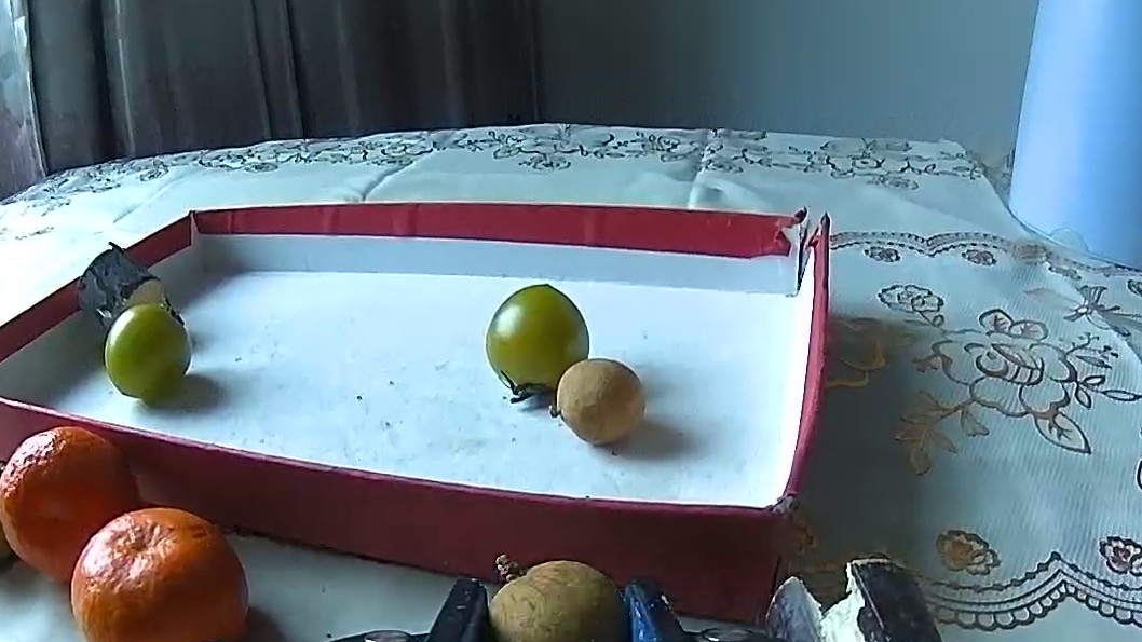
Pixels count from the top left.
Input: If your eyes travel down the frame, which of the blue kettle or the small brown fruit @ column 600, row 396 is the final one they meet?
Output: the small brown fruit
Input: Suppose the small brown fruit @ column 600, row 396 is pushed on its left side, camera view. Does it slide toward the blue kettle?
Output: yes
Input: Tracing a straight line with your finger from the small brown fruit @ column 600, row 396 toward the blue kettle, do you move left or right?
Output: right
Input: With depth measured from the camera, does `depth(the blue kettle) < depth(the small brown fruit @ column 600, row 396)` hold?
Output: no
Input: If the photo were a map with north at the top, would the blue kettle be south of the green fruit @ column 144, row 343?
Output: no
